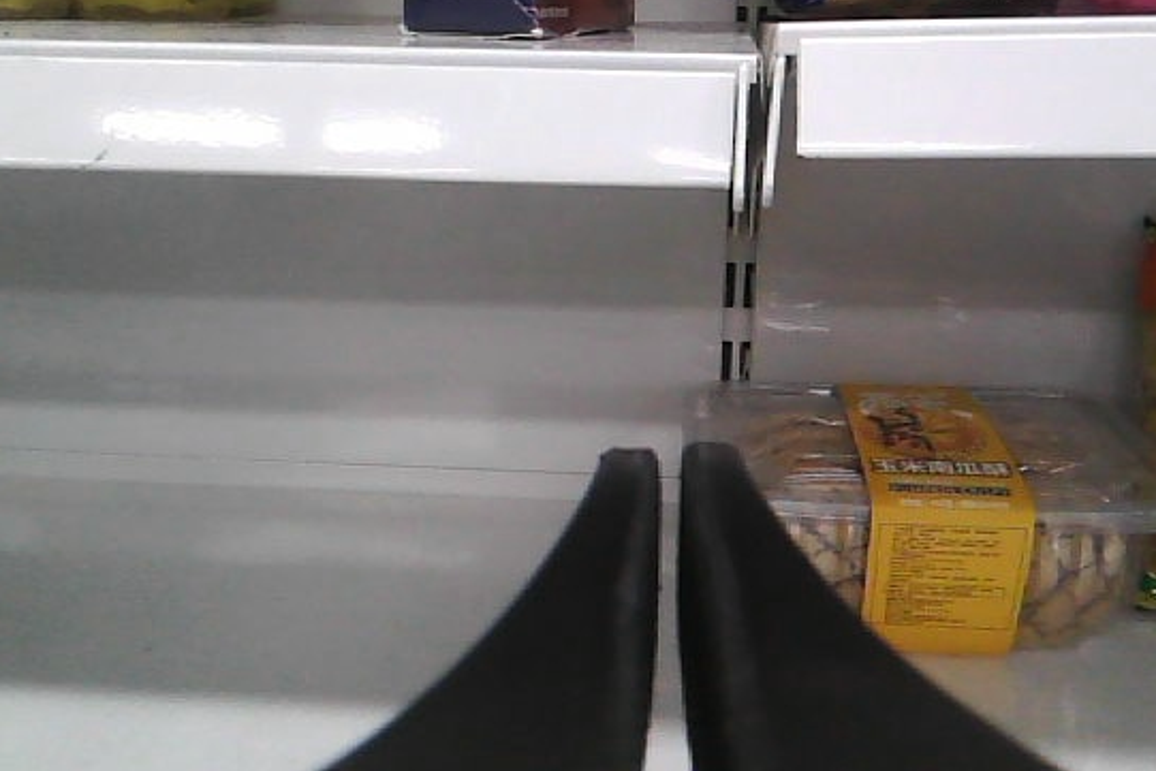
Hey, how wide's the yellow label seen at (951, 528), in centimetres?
The yellow label seen at (951, 528) has a width of 7.0 centimetres.

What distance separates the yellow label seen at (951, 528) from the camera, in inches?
The yellow label seen at (951, 528) sits 18.2 inches from the camera.

